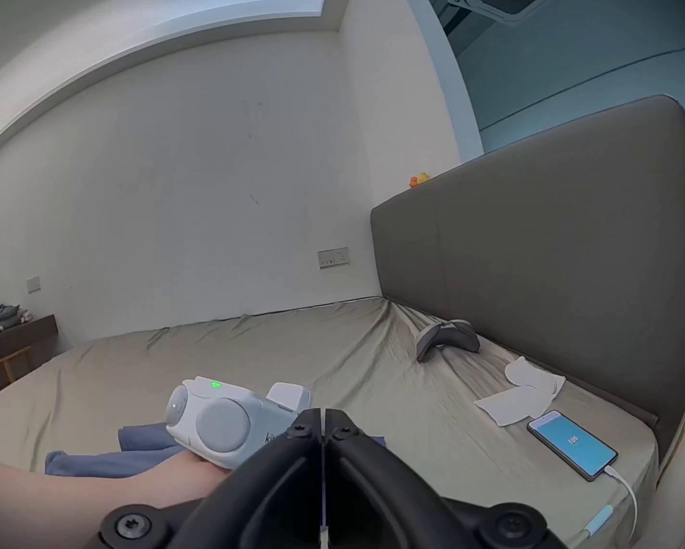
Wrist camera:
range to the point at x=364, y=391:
54.7 cm
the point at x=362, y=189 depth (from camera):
153.8 cm
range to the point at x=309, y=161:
146.5 cm
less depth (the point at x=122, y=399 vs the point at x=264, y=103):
The point at x=122, y=399
